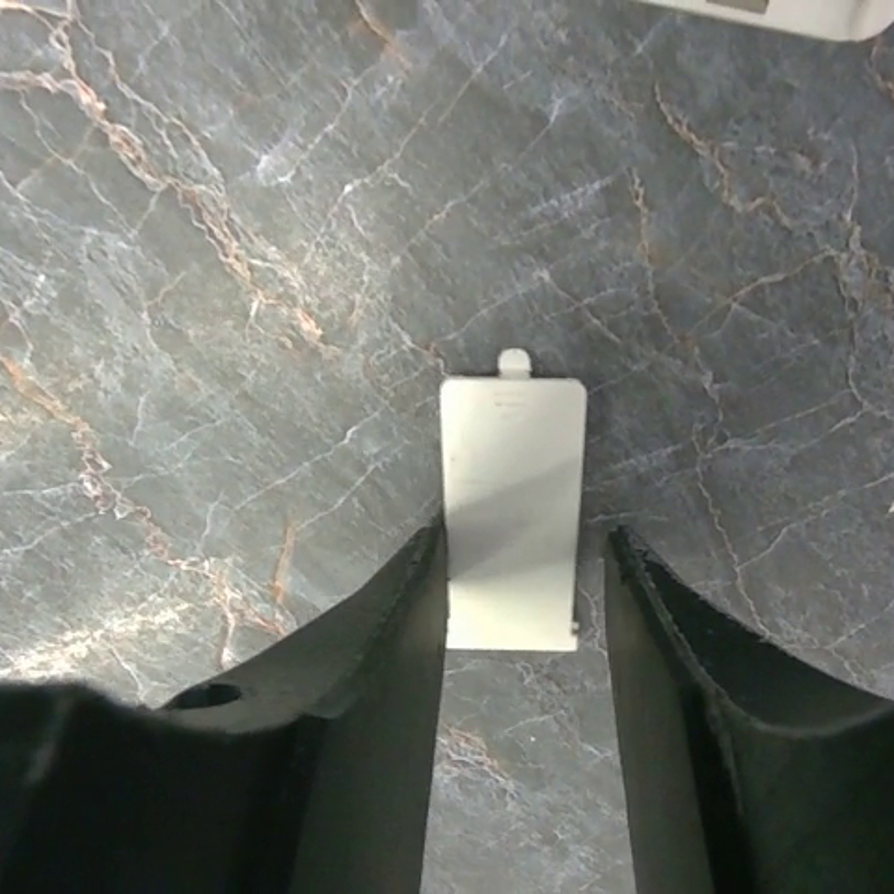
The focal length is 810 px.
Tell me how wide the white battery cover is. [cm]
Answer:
Looks like 2.4 cm.
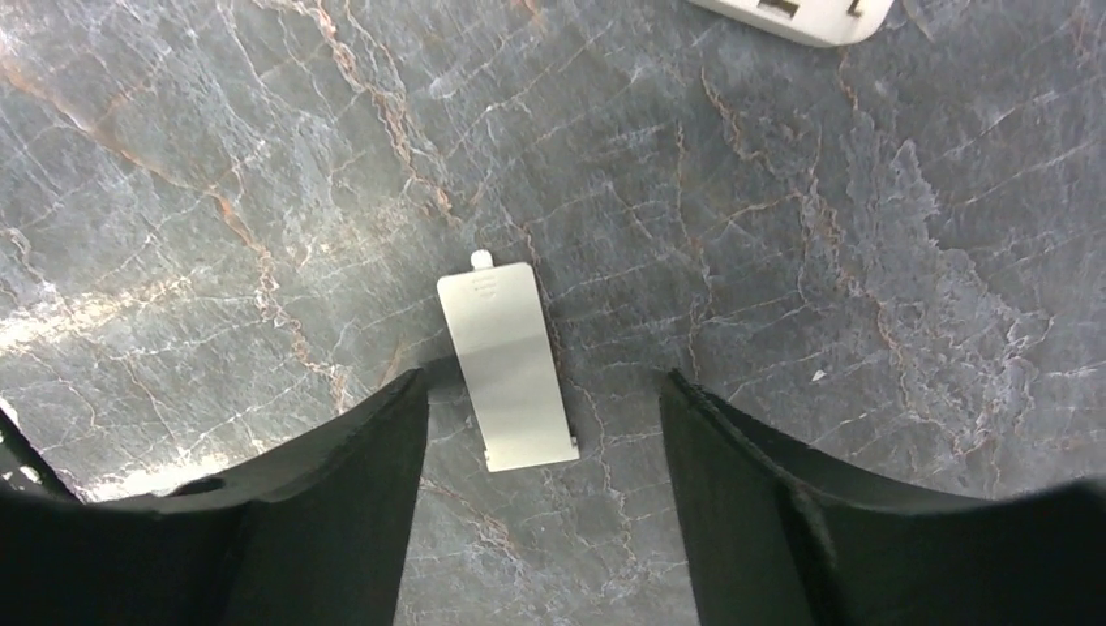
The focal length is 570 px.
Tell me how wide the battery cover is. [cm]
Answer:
Looks like 2.4 cm.
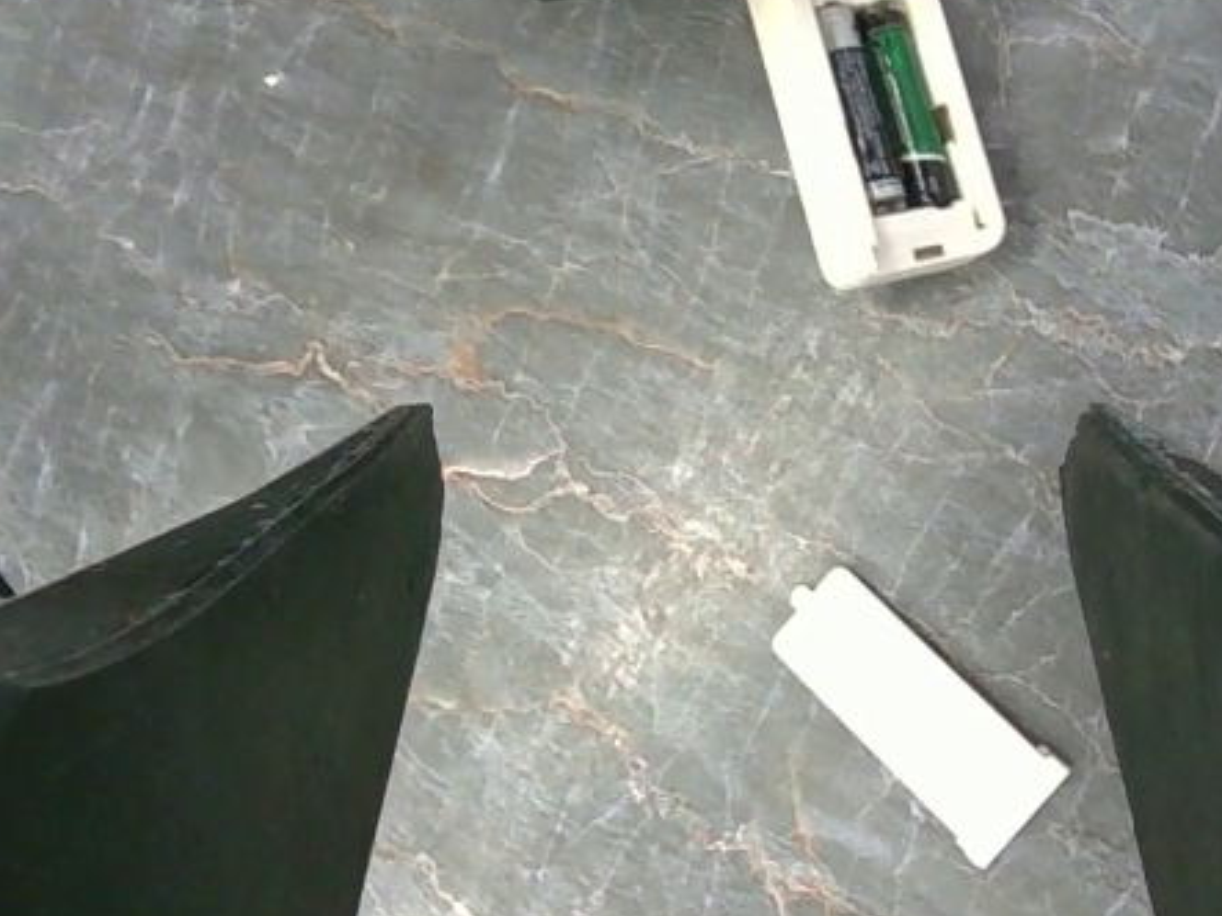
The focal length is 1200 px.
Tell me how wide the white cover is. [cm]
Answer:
Looks like 2.5 cm.
